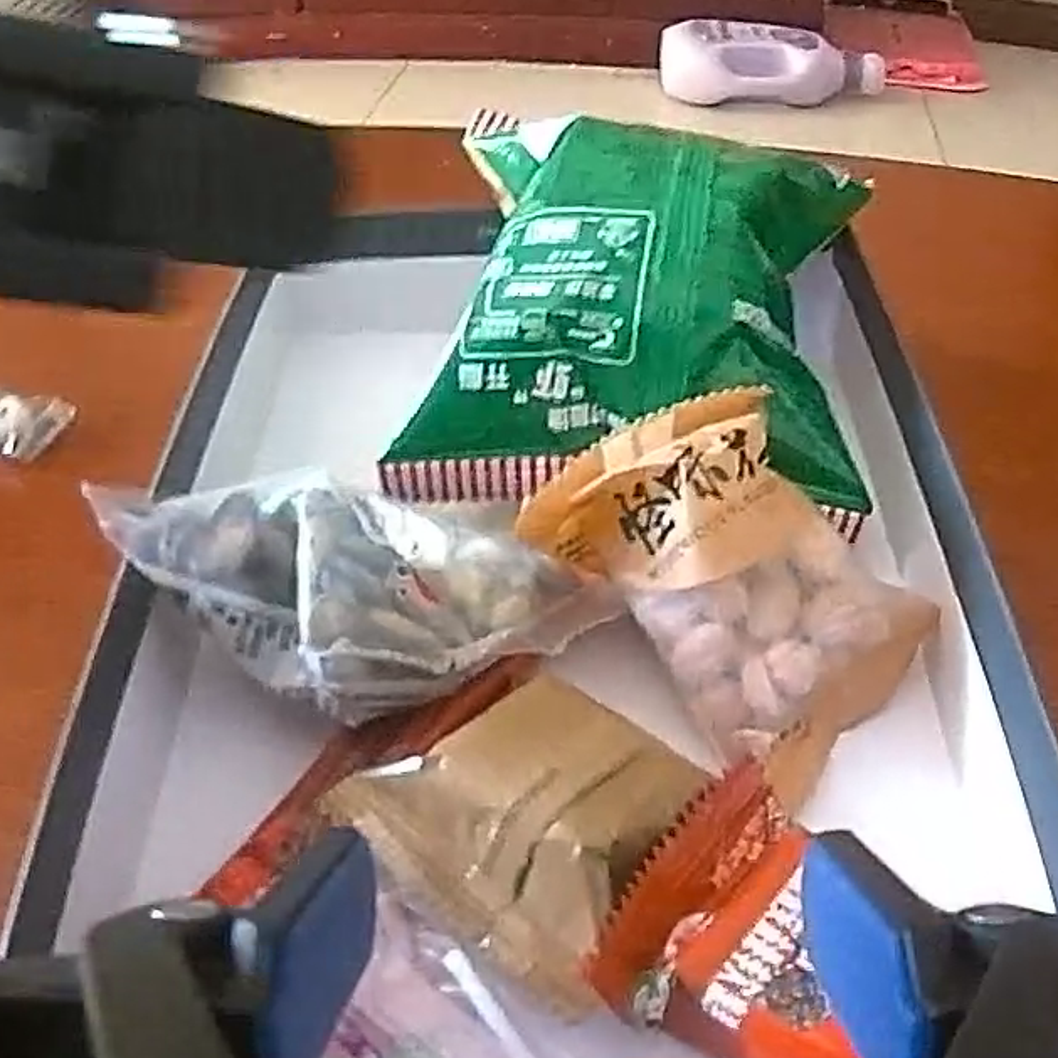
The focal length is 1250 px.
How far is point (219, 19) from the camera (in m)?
1.857
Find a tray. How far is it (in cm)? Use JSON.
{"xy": [180, 752], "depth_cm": 24.3}
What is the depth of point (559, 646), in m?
0.254
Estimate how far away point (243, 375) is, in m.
0.309
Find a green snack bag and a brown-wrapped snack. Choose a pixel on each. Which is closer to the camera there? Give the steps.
Green snack bag: pixel (648, 251), depth ≈ 27.5 cm
Brown-wrapped snack: pixel (535, 813), depth ≈ 21.0 cm
Comparison: 21.0 < 27.5
Closer: brown-wrapped snack
